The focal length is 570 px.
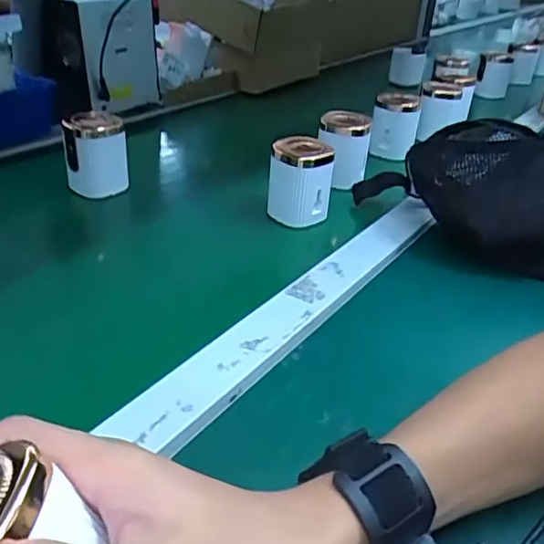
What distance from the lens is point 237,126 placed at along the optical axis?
0.945m

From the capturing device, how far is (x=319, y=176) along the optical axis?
0.532 m

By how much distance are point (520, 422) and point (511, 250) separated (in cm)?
25.6

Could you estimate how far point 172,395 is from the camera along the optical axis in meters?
0.345

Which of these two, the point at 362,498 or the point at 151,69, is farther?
the point at 151,69

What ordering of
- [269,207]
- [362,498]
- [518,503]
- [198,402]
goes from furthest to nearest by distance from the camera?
[269,207] > [198,402] > [518,503] > [362,498]

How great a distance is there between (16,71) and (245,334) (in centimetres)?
50.0

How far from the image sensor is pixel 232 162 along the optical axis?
3.285 feet

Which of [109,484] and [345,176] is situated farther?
[345,176]

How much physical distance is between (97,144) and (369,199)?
0.283 meters

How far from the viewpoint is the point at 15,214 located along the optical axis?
68.5 cm

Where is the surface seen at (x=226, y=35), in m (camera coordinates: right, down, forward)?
(-0.072, -0.377, 0.910)

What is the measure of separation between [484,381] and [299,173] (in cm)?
28.7

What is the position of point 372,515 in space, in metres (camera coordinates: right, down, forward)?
(0.039, 0.093, 0.219)

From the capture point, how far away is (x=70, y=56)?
0.698m

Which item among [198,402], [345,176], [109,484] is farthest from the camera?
[345,176]

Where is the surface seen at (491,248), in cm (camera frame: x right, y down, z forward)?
(19.0, -2.0, 49.5)

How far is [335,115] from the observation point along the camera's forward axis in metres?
0.624

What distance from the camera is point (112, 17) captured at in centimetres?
69.7

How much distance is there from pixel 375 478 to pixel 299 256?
39.0 cm

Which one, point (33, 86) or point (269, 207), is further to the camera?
point (33, 86)

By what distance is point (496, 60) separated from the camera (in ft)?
3.354
